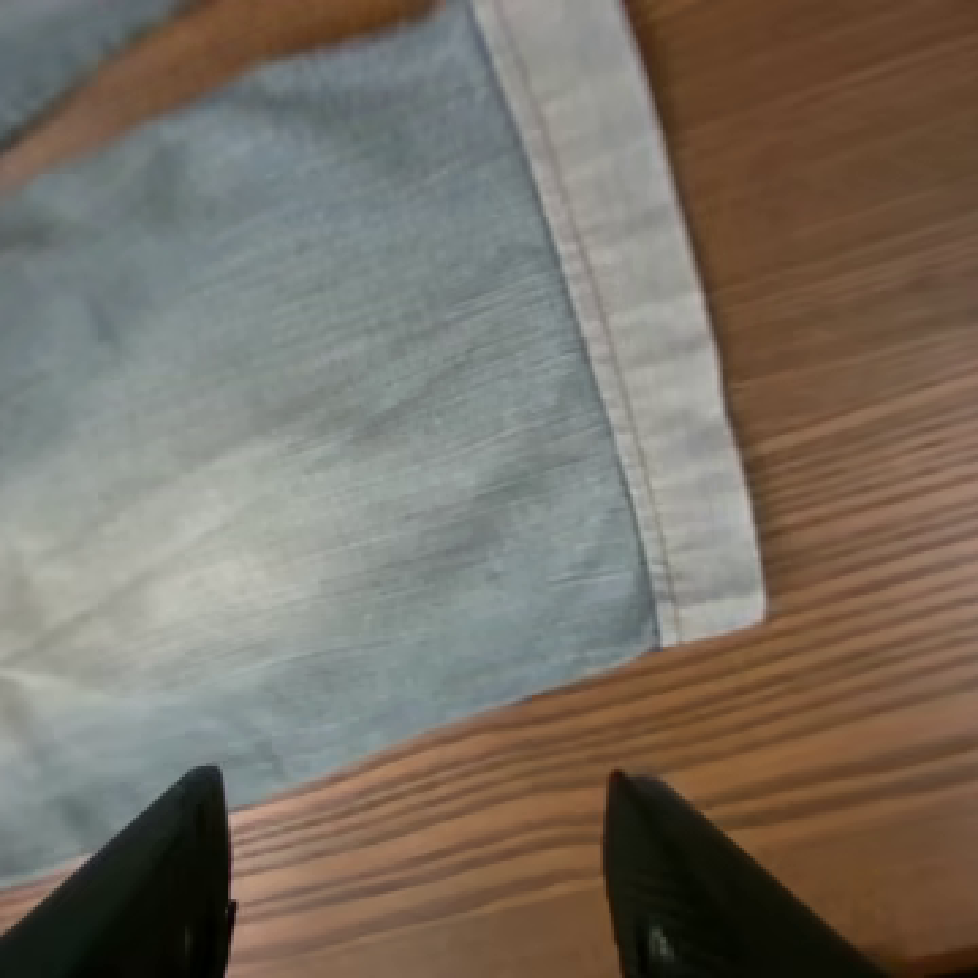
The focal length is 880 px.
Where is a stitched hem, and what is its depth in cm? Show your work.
Position in the image: (563, 52)
Endpoints: (578, 323), (698, 287)
Span in the image = √((698 − 578)² + (323 − 287)²) = 125 px
True span ≈ 3.5 cm
Distance from the camera = focal length × true span ÷ span in the image = 880 × 3.5 ÷ 125 = 24.6 cm
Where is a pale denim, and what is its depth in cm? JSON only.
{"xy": [213, 465], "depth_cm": 27.9}
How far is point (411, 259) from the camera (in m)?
0.25
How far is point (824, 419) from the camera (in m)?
0.26
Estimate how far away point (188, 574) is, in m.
0.29
